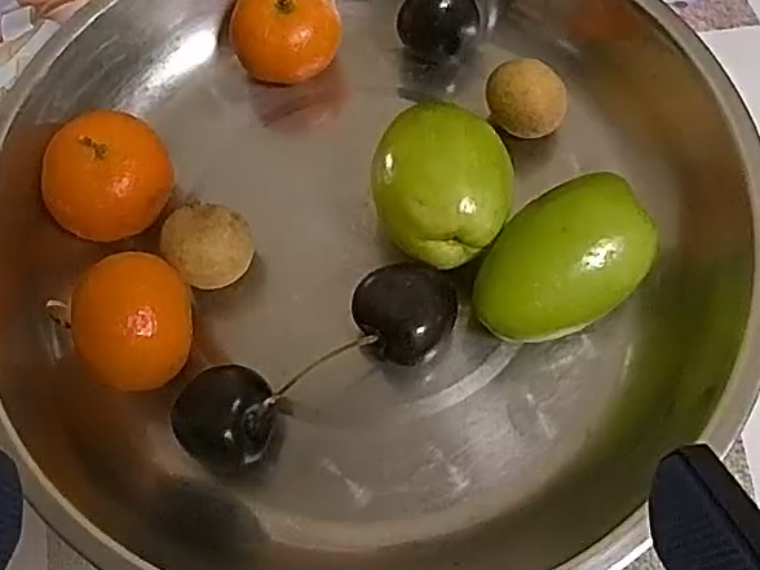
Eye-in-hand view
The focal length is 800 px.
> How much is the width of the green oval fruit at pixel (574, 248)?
It's about 3.5 centimeters across.
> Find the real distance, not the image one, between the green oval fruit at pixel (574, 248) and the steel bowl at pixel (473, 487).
Looks like 6.8 centimeters.
